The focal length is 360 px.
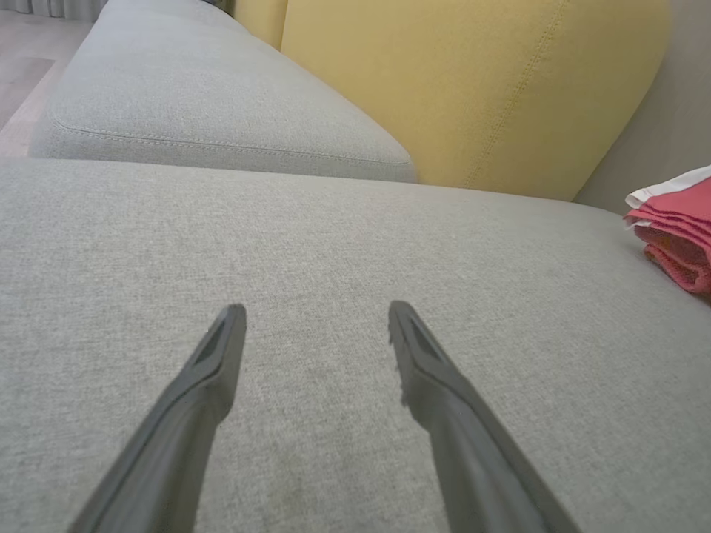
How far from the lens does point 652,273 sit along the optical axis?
36.5 centimetres

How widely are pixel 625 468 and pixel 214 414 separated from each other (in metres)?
0.18

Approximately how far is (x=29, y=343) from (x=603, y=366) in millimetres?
273

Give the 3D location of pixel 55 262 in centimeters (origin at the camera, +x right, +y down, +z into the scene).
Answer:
(-13.8, -0.2, 15.1)

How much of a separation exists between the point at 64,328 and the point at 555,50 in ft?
2.10

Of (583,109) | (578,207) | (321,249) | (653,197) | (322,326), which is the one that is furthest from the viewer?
(583,109)

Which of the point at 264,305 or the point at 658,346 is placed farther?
the point at 658,346

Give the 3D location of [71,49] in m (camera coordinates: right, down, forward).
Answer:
(-1.554, -1.206, 1.815)

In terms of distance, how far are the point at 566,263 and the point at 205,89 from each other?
504 millimetres

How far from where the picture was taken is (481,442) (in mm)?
63

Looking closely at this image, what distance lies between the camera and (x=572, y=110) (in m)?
0.59

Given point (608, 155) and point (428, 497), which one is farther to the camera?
point (608, 155)

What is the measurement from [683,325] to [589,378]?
155 millimetres

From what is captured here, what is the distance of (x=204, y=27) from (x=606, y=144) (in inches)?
42.46

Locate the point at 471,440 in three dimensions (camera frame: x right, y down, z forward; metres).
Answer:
(0.020, 0.030, 0.063)

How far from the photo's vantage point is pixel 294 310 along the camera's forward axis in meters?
0.17

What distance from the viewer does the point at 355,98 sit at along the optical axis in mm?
873

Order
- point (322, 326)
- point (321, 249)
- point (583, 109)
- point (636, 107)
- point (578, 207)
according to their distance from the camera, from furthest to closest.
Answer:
point (636, 107)
point (583, 109)
point (578, 207)
point (321, 249)
point (322, 326)

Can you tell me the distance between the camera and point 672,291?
34.2 cm

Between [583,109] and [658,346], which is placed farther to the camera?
[583,109]

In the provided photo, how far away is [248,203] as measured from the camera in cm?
25.1

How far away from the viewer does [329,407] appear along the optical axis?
13.5 cm

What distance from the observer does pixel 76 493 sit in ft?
0.29
